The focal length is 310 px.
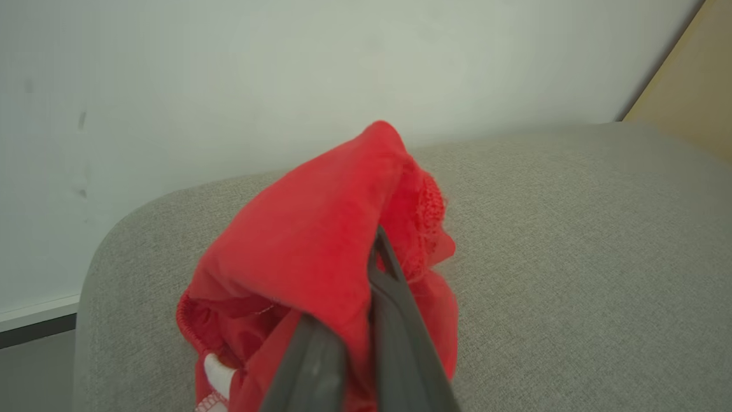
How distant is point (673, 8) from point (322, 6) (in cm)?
69.5

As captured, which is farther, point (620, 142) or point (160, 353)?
point (620, 142)

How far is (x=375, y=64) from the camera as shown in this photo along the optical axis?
1.302ft

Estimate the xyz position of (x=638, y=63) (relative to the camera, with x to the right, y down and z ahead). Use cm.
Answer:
(57.7, -30.2, 62.3)

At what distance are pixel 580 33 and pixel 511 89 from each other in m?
0.142

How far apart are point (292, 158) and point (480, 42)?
1.023 ft

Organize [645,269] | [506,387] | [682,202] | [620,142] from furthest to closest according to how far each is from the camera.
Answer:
[620,142]
[682,202]
[645,269]
[506,387]

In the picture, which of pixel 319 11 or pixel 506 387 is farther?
pixel 319 11

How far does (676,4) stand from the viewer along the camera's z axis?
549 millimetres

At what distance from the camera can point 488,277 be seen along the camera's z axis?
0.658 ft

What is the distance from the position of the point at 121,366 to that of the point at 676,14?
97.3cm

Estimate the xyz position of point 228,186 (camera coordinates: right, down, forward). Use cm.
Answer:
(-11.2, -1.6, 25.5)

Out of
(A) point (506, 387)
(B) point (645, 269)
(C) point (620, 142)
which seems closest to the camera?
(A) point (506, 387)

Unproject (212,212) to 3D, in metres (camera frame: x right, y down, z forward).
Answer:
(-0.113, 0.005, 0.229)

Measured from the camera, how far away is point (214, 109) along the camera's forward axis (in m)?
0.353

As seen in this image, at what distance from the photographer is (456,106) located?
49.8cm

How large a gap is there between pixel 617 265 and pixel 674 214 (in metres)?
0.142

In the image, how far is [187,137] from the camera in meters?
0.359

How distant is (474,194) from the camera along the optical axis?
269 mm

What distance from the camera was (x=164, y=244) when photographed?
0.209 metres

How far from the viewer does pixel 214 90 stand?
0.339m

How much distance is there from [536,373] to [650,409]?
0.064m
